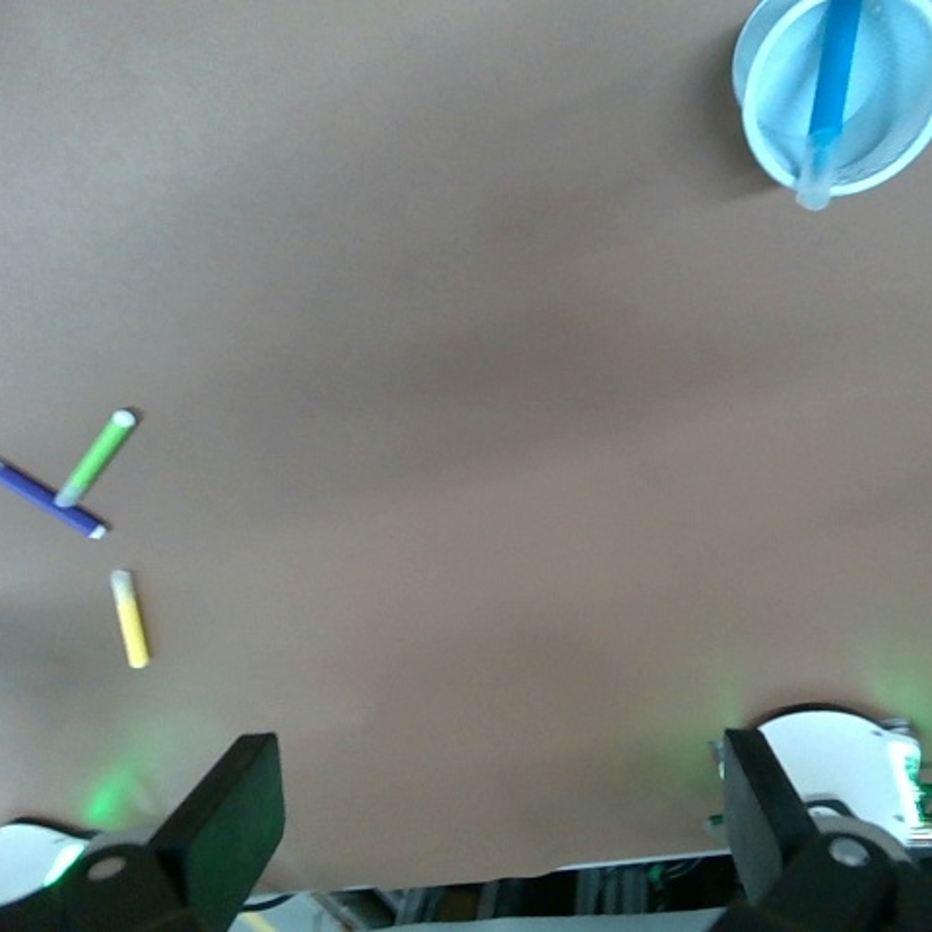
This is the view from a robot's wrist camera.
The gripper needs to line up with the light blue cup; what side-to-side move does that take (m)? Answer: right 0.188m
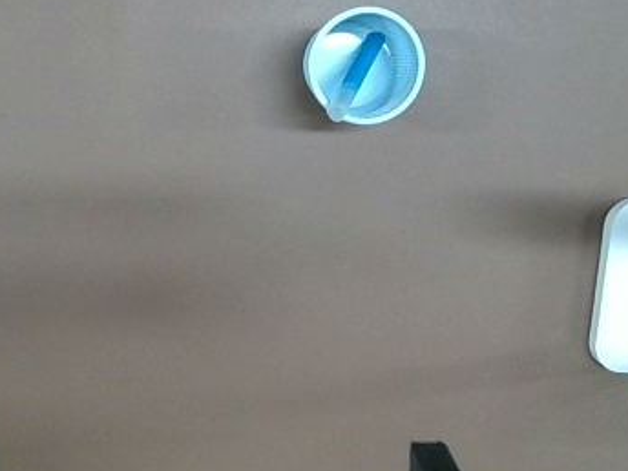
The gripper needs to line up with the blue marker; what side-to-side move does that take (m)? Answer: right 0.088m
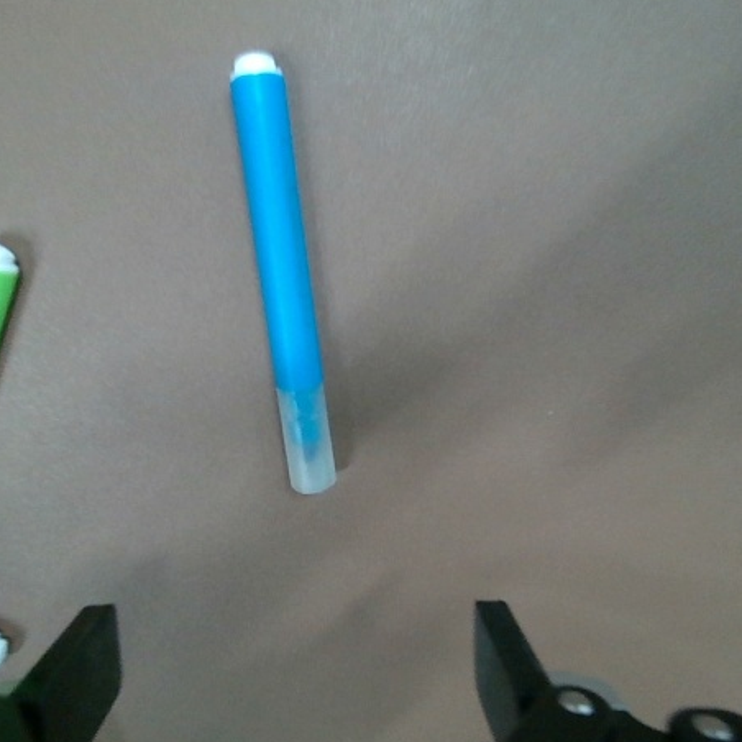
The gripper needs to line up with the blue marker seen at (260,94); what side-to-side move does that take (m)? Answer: left 0.011m
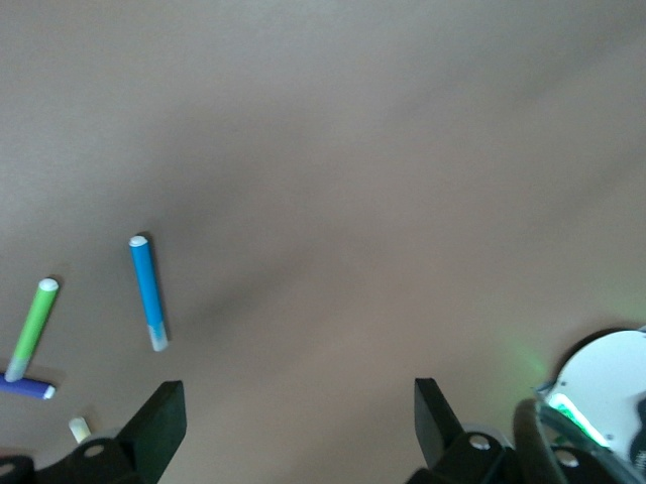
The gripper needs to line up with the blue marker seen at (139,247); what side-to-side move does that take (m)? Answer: left 0.159m
